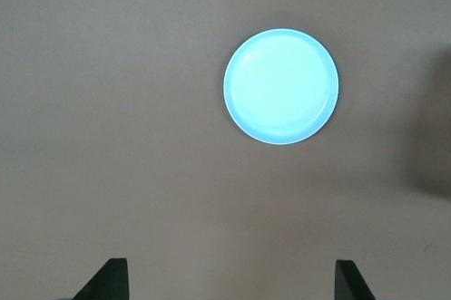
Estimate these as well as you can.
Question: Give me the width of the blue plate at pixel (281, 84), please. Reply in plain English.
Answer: I'd say 18.4 centimeters.

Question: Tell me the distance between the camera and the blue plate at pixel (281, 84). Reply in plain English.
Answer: It's about 57.8 centimeters away.

